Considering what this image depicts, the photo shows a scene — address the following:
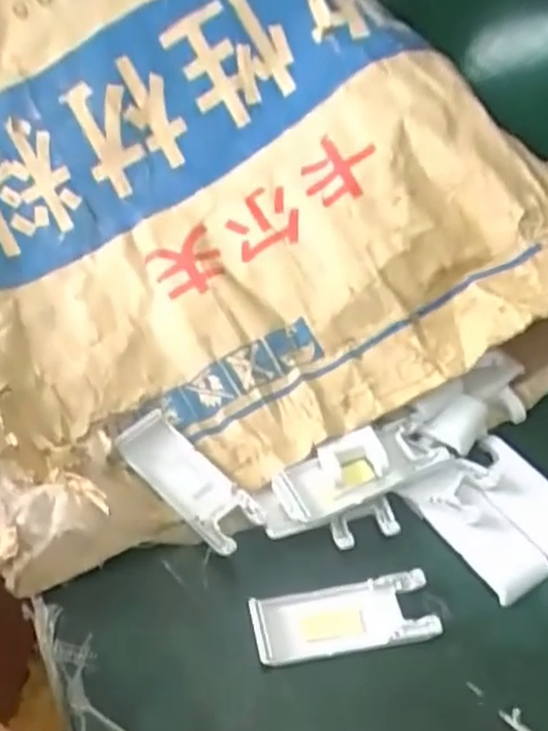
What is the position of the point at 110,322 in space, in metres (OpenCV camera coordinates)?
(-0.118, -0.030, 0.537)

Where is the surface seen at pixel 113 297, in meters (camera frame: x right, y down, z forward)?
(-0.119, -0.049, 0.551)

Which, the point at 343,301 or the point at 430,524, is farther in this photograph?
the point at 343,301

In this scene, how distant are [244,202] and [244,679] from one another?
1.108 ft

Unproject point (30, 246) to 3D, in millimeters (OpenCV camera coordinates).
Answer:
(-188, -91, 576)

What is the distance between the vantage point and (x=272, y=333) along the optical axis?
1.712 ft

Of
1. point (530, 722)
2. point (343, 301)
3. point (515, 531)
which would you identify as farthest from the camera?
point (343, 301)

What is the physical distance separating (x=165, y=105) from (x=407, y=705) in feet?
1.559

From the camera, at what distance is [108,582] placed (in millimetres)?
436

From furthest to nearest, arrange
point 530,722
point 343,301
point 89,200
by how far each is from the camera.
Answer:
point 89,200 → point 343,301 → point 530,722

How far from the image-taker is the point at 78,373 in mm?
510

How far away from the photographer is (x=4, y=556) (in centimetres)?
40.7

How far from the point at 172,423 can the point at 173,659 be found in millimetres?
160

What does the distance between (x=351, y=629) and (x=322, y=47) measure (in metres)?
0.409

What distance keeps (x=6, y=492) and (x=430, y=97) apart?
1.238ft

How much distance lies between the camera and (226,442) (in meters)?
0.486

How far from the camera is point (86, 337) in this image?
1.722ft

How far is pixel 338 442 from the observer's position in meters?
0.466

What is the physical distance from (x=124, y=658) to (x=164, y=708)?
0.038 meters

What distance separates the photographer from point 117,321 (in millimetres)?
538

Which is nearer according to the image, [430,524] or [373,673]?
[373,673]

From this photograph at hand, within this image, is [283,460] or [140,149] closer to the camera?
[283,460]

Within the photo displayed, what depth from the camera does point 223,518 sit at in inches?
18.13
